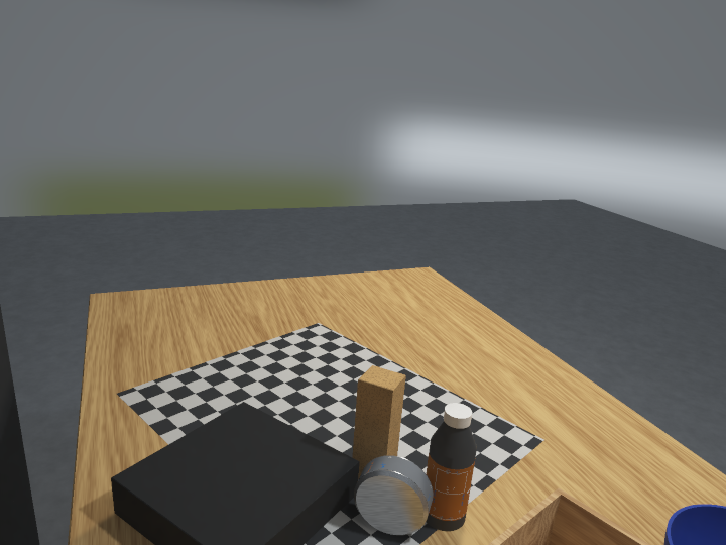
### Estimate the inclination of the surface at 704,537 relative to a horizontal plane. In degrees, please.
71 deg

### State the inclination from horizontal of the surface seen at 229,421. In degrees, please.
0 deg

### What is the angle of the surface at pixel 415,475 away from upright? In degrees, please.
57 deg

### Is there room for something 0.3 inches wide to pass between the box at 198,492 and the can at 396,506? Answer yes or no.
Yes

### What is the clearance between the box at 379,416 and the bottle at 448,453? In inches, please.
1.8 inches

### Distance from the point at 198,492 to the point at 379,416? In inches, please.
8.4 inches

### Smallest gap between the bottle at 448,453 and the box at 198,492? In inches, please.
3.1 inches

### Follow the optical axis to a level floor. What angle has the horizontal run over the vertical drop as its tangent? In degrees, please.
70 deg

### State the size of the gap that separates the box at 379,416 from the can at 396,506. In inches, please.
0.7 inches

